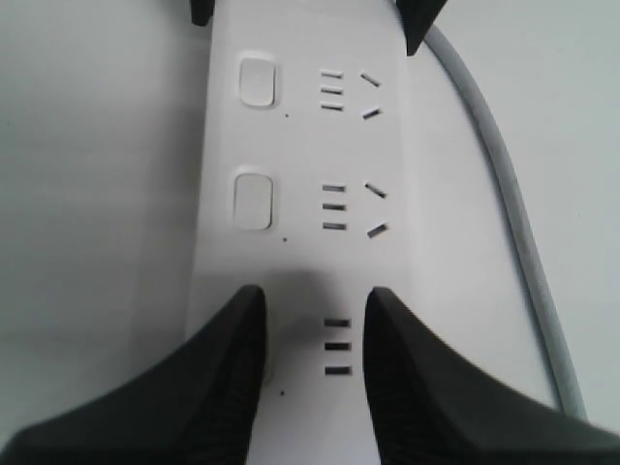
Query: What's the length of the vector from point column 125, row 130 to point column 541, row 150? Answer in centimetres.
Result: 17.9 cm
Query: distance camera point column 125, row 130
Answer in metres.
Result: 0.172 m
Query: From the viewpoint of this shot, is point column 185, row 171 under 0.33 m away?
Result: yes
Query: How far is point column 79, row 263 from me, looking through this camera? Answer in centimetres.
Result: 15.7 cm
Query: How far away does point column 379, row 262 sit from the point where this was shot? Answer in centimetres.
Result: 14.8 cm
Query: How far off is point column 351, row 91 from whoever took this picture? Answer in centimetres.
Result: 16.3 cm
